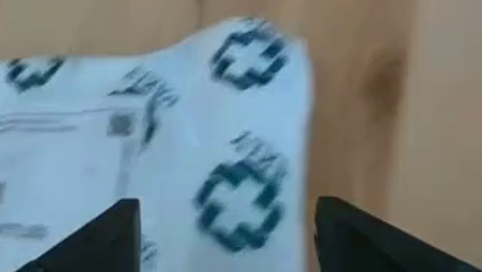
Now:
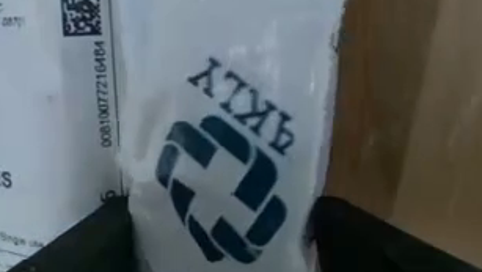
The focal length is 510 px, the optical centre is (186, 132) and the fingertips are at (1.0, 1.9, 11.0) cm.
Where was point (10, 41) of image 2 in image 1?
[68, 139]
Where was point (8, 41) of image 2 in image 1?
[66, 139]
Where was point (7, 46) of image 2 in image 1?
[64, 142]
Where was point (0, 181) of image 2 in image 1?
[36, 234]
